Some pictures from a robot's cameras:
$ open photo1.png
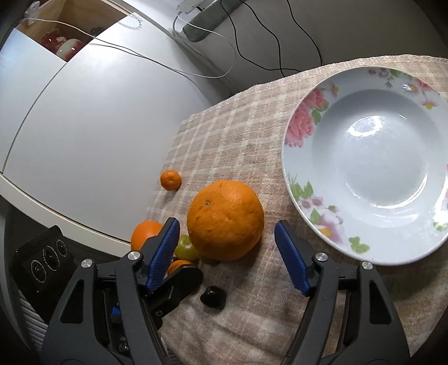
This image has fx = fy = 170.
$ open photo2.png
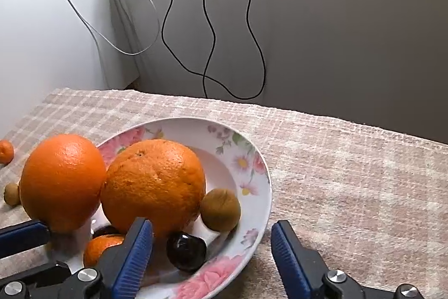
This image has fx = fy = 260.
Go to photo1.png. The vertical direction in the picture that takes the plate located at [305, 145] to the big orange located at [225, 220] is down.
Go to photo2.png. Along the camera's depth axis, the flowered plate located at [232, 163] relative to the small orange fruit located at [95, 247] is farther.
